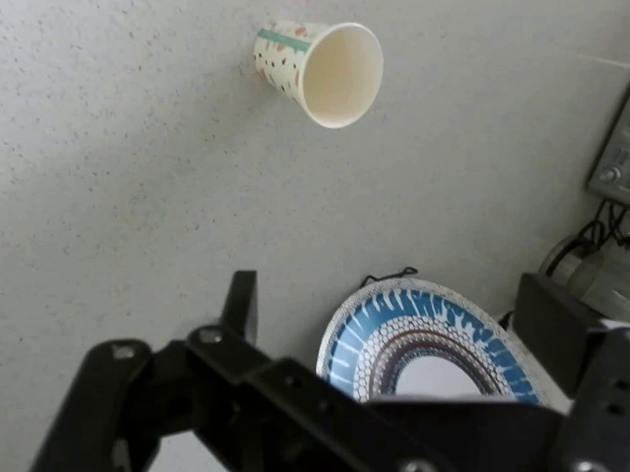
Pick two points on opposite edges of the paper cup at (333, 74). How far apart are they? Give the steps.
Actual size ~ 12.1 cm
Opposite edges: (259, 73), (382, 76)
Size in the image = sqrt((382 - 259)**2 + (76 - 73)**2) = 123 px
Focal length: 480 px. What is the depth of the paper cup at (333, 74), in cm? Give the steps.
Depth = focal length * actual size / size in the image = 480 * 12.1 / 123 = 47.2 cm
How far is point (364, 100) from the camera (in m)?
0.441
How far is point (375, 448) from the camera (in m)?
0.072
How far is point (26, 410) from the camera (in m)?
0.538
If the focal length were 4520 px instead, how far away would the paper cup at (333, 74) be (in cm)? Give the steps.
Depth = focal length * actual size / size in the image = 4520 * 12.1 / 123 = 444.7 cm
